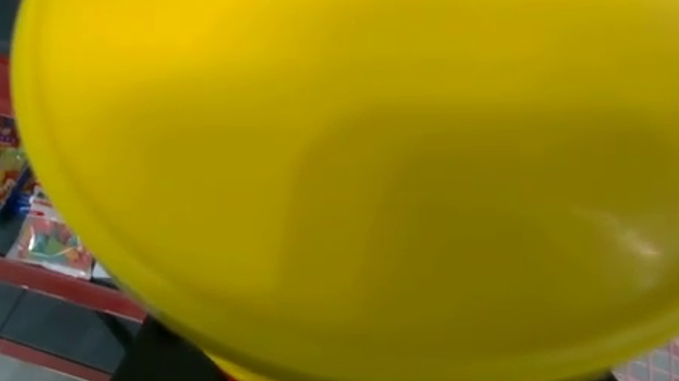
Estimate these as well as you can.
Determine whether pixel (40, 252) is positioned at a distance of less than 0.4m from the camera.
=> No.
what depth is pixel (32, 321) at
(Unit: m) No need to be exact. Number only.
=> 1.00
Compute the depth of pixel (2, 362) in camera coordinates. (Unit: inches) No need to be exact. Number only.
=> 39
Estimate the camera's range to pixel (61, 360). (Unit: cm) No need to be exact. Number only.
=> 97
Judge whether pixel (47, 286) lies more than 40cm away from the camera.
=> Yes.
